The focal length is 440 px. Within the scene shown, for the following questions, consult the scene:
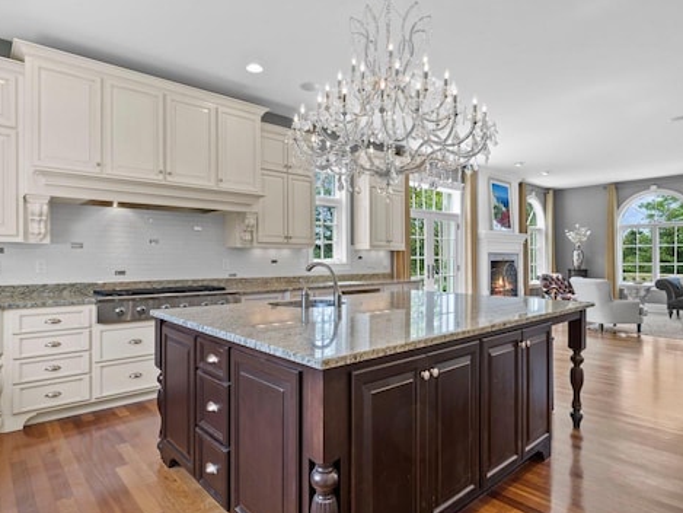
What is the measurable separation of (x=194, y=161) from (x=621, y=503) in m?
3.92

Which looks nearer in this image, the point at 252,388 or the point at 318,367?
the point at 318,367

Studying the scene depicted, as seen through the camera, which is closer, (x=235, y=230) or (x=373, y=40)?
(x=373, y=40)

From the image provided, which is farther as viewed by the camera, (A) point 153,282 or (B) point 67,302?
(A) point 153,282

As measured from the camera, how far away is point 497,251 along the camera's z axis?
8392mm

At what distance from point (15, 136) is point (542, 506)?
415 cm

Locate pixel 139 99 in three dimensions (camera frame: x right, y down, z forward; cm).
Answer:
(-171, -132, 375)

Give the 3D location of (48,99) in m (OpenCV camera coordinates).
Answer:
(-2.19, -1.17, 3.32)

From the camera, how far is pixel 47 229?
3420 millimetres

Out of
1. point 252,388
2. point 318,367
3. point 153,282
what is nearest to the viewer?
point 318,367

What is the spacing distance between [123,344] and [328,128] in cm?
240

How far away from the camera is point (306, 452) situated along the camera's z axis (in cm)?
154

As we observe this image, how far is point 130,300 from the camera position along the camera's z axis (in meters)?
3.61

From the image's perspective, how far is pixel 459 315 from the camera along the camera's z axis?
2.33 meters

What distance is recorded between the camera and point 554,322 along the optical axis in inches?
104

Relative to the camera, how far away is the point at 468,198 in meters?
7.88

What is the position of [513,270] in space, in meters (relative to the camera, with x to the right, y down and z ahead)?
(3.43, 0.28, 8.88)

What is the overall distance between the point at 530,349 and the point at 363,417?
1306 mm

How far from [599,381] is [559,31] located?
10.4 ft

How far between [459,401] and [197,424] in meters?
1.30

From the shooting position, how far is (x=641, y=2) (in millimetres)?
2998

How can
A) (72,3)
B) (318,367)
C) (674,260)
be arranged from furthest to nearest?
(674,260)
(72,3)
(318,367)

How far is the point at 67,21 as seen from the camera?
317cm
